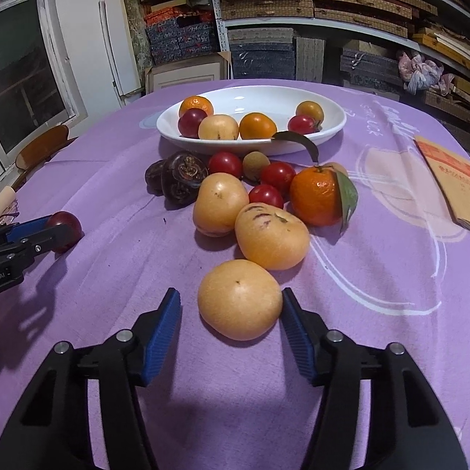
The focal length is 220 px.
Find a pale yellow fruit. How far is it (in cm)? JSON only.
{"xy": [239, 296], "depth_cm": 10.1}
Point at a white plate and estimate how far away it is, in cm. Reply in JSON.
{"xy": [277, 102], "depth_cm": 32.2}
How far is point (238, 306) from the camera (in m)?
0.100
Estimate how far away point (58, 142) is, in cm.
75.7
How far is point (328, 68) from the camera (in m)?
0.928
